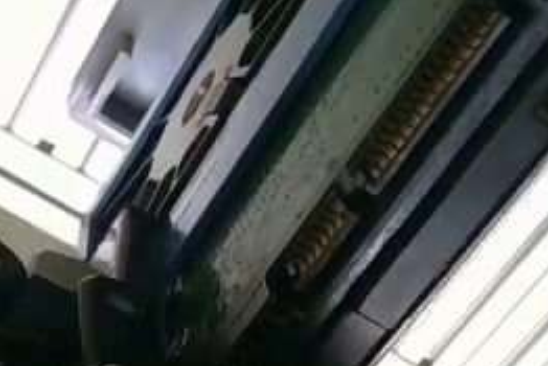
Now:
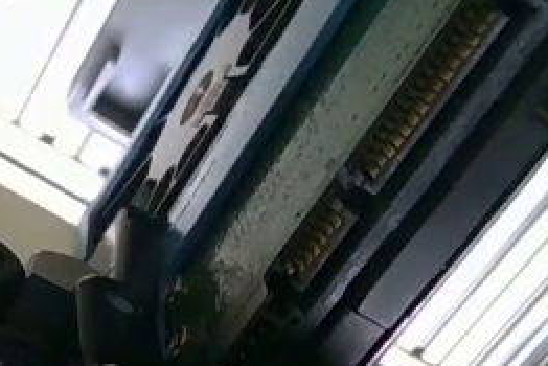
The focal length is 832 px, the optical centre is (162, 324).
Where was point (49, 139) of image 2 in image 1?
[47, 146]
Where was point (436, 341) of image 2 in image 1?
out of view
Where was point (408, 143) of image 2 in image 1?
moved
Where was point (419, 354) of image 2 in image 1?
out of view
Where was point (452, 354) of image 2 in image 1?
out of view
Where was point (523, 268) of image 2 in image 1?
out of view
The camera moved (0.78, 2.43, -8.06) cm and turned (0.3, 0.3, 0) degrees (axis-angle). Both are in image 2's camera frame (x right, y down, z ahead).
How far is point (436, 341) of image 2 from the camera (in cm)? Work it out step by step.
Match in image 1: out of view, so can't triangulate
Depth by eye ≈ 54.7 cm
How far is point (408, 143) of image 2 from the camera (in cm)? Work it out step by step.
Match in image 1: it moved, so can't triangulate
Depth by eye ≈ 10.7 cm
